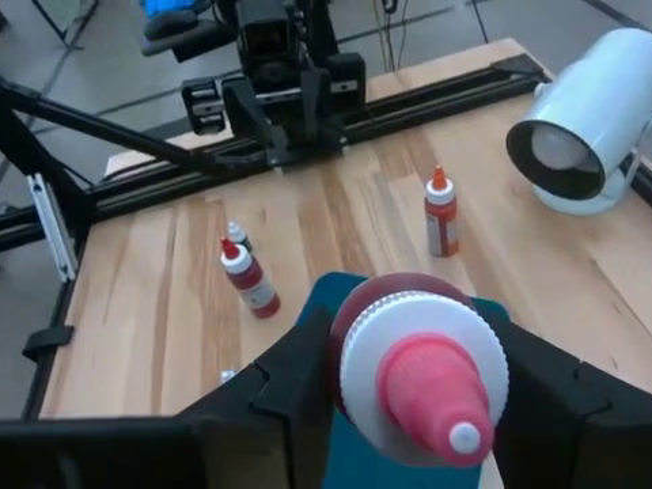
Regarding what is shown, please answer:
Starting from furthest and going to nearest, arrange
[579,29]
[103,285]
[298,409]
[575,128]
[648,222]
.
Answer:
1. [579,29]
2. [103,285]
3. [648,222]
4. [575,128]
5. [298,409]

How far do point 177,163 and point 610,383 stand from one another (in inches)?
26.50

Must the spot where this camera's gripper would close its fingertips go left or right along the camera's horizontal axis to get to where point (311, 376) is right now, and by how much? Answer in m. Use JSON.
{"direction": "left", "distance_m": 0.021}

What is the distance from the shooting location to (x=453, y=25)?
9.002 ft

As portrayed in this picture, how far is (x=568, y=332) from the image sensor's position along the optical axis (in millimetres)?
408

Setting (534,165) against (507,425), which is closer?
(507,425)

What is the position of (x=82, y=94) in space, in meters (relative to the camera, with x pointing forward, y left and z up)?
(3.295, 1.747, 1.081)

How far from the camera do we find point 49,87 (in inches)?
138.66

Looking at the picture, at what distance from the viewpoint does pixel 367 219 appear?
22.60 inches

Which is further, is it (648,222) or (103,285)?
(103,285)

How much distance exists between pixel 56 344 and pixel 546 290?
57.6 cm

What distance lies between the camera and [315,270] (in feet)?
1.77

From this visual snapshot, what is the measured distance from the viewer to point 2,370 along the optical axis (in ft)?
5.71

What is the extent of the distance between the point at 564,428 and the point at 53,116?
2.223 feet

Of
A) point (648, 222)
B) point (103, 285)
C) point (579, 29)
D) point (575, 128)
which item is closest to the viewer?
point (575, 128)

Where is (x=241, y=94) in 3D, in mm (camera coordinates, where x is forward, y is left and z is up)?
(423, 79, 142)

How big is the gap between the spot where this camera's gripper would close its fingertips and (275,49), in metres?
0.40

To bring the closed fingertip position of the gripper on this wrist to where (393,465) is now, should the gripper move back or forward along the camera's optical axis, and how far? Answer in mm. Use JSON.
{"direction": "forward", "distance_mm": 266}

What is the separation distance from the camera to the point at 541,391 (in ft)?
0.22

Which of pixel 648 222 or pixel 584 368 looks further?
pixel 648 222

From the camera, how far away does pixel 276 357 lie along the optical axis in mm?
77

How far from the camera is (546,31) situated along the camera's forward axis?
2453mm

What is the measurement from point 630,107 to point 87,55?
436.2 cm

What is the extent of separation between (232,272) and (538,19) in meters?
2.88

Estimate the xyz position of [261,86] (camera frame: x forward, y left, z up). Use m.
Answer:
(0.448, 0.064, 0.159)

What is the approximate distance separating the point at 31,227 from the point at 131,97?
2.69 meters

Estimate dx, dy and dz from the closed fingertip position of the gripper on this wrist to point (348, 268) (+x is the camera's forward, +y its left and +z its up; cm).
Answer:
(42.1, -0.9, -0.9)
